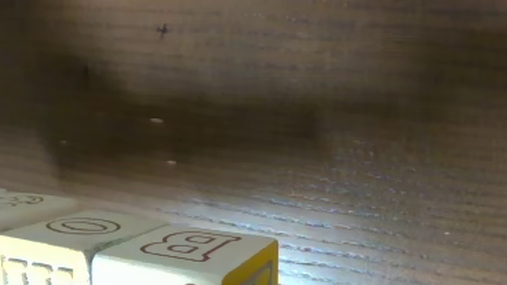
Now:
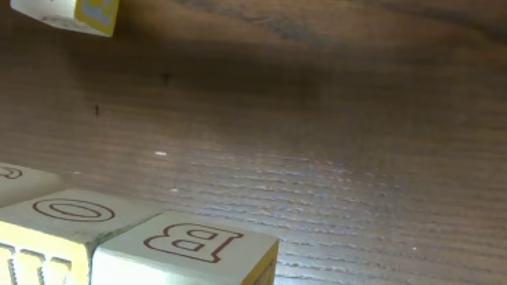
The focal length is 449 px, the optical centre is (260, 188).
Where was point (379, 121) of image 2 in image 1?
[409, 84]
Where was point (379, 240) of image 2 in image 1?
[405, 223]
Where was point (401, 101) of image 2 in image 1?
[436, 59]
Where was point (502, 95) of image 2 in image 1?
out of view
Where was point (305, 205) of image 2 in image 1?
[319, 181]
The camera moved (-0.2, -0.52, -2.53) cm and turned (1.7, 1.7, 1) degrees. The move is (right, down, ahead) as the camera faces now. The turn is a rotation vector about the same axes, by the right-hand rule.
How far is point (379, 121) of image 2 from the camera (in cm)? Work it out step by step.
In image 1: (409, 84)
Lens distortion: small
With the camera's turn undone = (409, 84) rotated by (-1.7, -1.7, -1) degrees = (392, 96)
Shift in y = 96 - 121 = -25 px
Pixels from centre = 96 - 188 = -92 px
Depth = (focal length · move down - pixels from centre · move ahead) / shift = (449 · (-0.52) - (-92) · (-2.53)) / (-25) = (-233.48 - 232.76) / (-25) = -466.24 / (-25) = 18.6 cm
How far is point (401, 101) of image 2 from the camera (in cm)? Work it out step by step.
In image 1: (436, 59)
Lens distortion: small
With the camera's turn undone = (436, 59) rotated by (-1.7, -1.7, -1) degrees = (417, 72)
Shift in y = 72 - 101 = -29 px
Pixels from centre = 72 - 188 = -116 px
Depth = (focal length · move down - pixels from centre · move ahead) / shift = (449 · (-0.52) - (-116) · (-2.53)) / (-29) = (-233.48 - 293.48) / (-29) = -526.96 / (-29) = 18.2 cm
